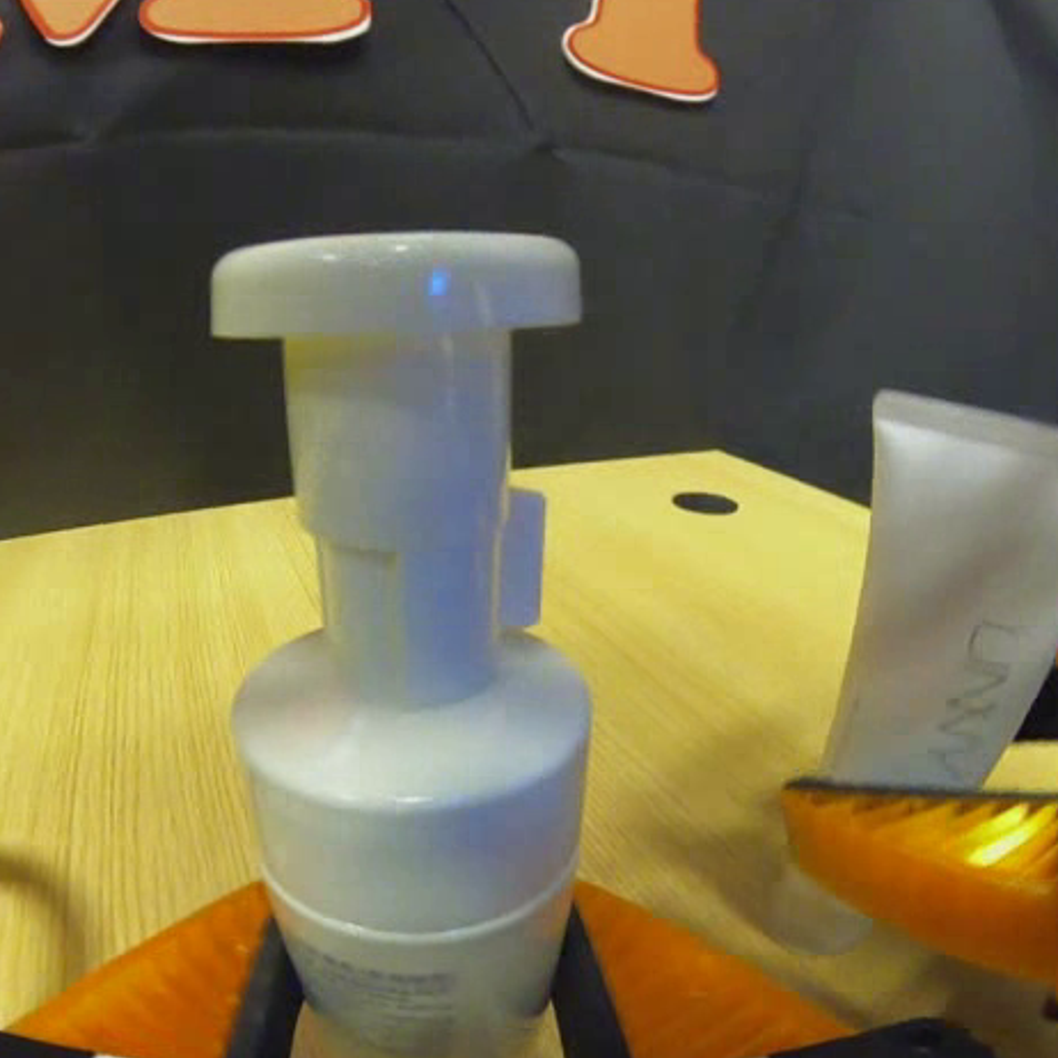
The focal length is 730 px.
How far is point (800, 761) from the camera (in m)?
0.276
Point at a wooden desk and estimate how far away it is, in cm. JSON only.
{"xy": [67, 662], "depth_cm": 36.6}
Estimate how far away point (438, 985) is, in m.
0.091
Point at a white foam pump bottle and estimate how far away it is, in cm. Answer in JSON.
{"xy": [411, 823], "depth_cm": 7.7}
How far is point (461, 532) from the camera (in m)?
0.077
